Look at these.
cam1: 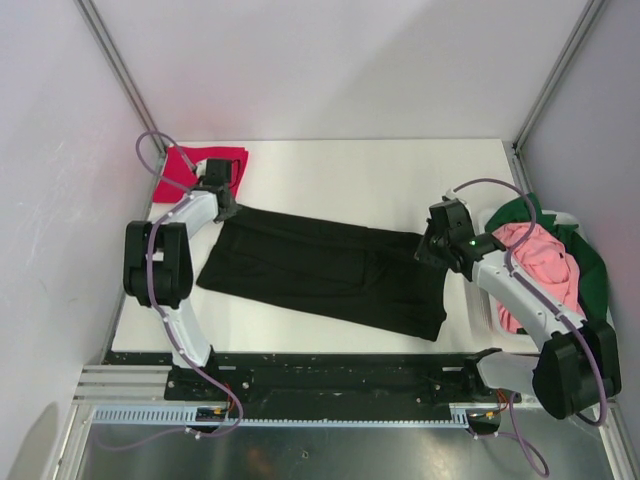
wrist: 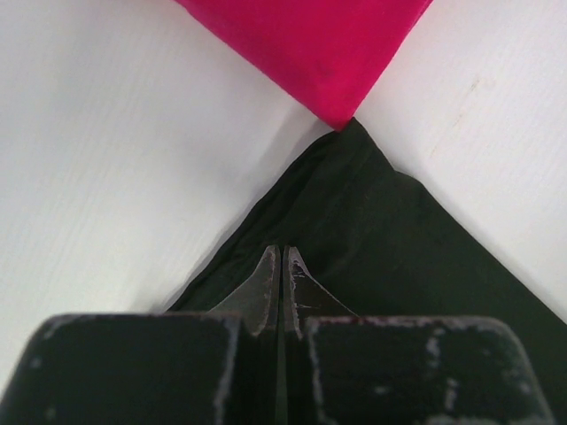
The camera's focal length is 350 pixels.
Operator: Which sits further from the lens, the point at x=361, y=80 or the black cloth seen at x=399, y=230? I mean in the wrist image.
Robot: The black cloth seen at x=399, y=230.
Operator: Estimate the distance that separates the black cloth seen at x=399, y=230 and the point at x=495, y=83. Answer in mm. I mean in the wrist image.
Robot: roughly 92 millimeters
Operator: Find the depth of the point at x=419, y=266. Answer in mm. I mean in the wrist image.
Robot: 194 millimeters.
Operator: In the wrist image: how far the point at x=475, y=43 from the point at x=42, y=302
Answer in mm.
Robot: Best guess: 276 millimeters.
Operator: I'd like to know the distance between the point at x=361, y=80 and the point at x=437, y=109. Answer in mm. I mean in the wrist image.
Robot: About 51 millimeters, straight-line.
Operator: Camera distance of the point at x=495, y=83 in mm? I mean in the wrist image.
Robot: About 177 millimeters.
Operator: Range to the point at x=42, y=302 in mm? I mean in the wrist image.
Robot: About 195 millimeters from the camera.
